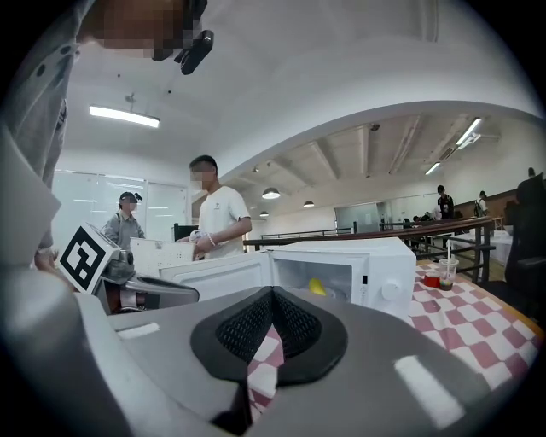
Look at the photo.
Q1. I need the actual distance from point (310, 257) to point (319, 303), not the on-screen one.
A1. It's about 0.31 metres.

Q2. How far are point (333, 147) and point (156, 206) from each other?
A2. Looks like 4.79 metres.

Q3. Where along the depth axis is point (244, 301), counting from the camera?
A3. Looks like 0.08 metres.

Q4. Please tell me the depth of point (319, 303) as seen from the camera.
A4. Point (319, 303) sits about 0.07 metres away.

Q5. Distance from camera to point (333, 147) minus distance to point (173, 206): what is it?
A5. Point (333, 147) is 0.77 metres farther back.

Q6. Between point (310, 257) and point (275, 142), how much farther out is the latter?
A6. Roughly 1.10 metres farther from the camera.

